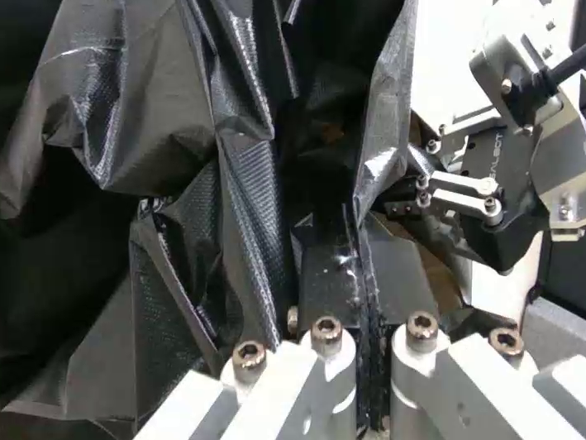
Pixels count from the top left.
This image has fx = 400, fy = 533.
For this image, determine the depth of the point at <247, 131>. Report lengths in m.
0.133 metres
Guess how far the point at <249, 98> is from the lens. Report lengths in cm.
13.3 centimetres
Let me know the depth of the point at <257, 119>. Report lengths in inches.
5.3 inches
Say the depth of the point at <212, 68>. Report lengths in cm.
13.0 centimetres
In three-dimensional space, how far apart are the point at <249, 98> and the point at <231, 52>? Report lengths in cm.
1.2 centimetres
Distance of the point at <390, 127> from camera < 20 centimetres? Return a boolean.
true
